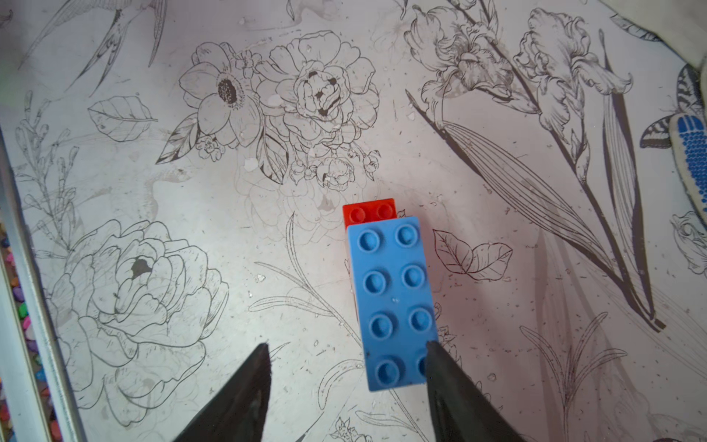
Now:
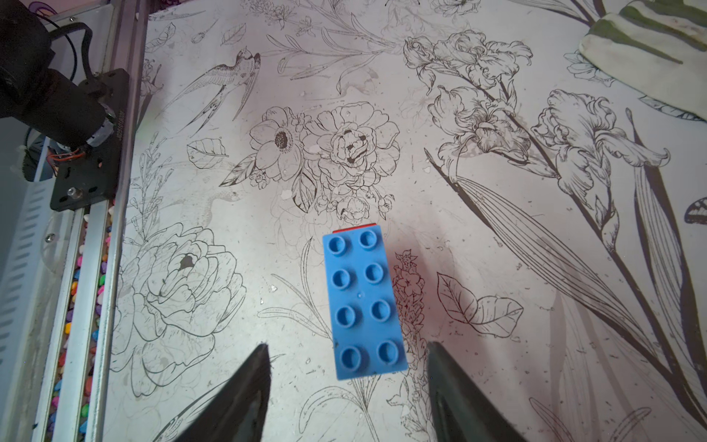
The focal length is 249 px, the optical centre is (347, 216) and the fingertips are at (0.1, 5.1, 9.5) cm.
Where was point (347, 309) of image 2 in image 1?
[381, 319]
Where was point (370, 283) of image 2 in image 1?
[408, 289]
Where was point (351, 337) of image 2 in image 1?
[385, 348]
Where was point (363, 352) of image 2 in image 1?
[400, 365]
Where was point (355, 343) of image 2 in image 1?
[390, 354]
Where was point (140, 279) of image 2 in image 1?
[81, 298]
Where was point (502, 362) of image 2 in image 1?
[496, 302]
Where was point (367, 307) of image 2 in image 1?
[405, 315]
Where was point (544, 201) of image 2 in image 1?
[527, 140]
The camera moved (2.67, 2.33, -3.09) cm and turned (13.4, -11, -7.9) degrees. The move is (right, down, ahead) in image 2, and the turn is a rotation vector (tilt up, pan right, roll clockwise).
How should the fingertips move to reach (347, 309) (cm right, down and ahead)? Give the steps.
Same point in image 1: (381, 319)
Lens distortion: small
With the camera's turn undone = (381, 319) rotated by (-13.4, 11, 7.9) degrees = (418, 411)
Disparity in y = 411 - 309 = 102 px
Pixels from centre = 411 - 216 = 195 px
Depth = (focal length · move down - pixels from centre · move ahead) / disparity = (249 · 2.33 - 195 · (-3.09)) / 102 = (580.17 - (-602.55)) / 102 = 1182.72 / 102 = 11.6 cm
Right of the camera ≈ 0.0 cm
Down from the camera ≈ 4.0 cm
Offset = (right, down, depth) - fingertips = (0.0, 4.0, 11.6) - (0.1, 5.1, 9.5) = (-0.1, -1.1, 2.1) cm
Is that point where the fingertips would close? no
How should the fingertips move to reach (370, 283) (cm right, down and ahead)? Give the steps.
Same point in image 1: (408, 289)
Lens distortion: small
With the camera's turn undone = (408, 289) rotated by (-13.4, 11, 7.9) degrees = (455, 380)
Disparity in y = 380 - 283 = 97 px
Pixels from centre = 380 - 216 = 164 px
Depth = (focal length · move down - pixels from centre · move ahead) / disparity = (249 · 2.33 - 164 · (-3.09)) / 97 = (580.17 - (-506.76)) / 97 = 1086.93 / 97 = 11.2 cm
Right of the camera ≈ 1.0 cm
Down from the camera ≈ 2.8 cm
Offset = (right, down, depth) - fingertips = (1.0, 2.8, 11.2) - (0.1, 5.1, 9.5) = (0.9, -2.3, 1.7) cm
Is that point where the fingertips would close? no
